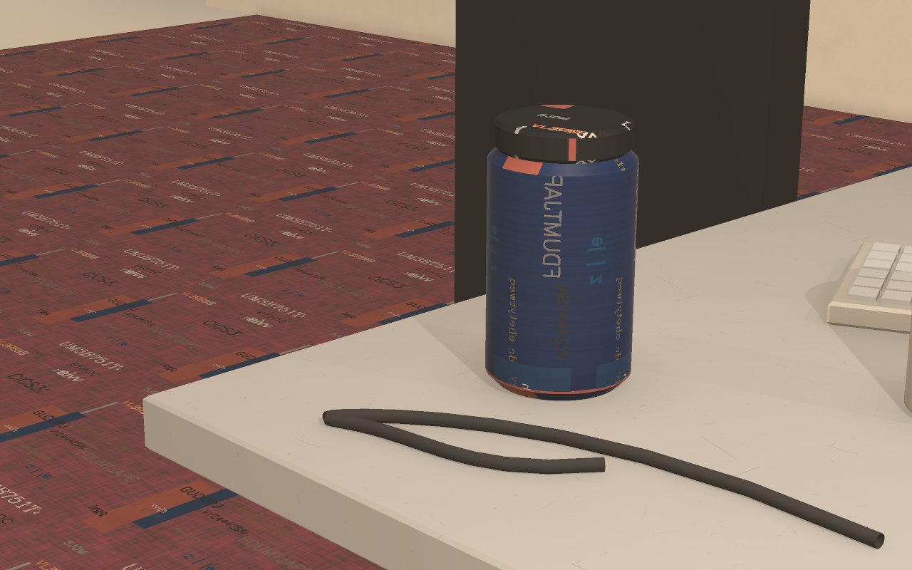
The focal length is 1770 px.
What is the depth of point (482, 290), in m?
2.647
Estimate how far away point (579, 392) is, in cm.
89.1
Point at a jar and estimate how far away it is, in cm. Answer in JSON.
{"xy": [561, 251], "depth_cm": 86.7}
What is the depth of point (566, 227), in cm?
86.3
